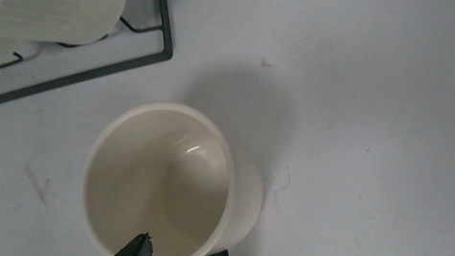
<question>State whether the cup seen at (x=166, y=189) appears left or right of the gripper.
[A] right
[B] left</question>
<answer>[B] left</answer>
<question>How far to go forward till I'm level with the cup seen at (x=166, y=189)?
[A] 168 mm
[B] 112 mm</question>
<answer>[A] 168 mm</answer>
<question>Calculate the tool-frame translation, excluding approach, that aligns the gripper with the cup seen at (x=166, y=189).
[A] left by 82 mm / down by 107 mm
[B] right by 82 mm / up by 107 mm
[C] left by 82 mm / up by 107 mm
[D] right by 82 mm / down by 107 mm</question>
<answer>[A] left by 82 mm / down by 107 mm</answer>
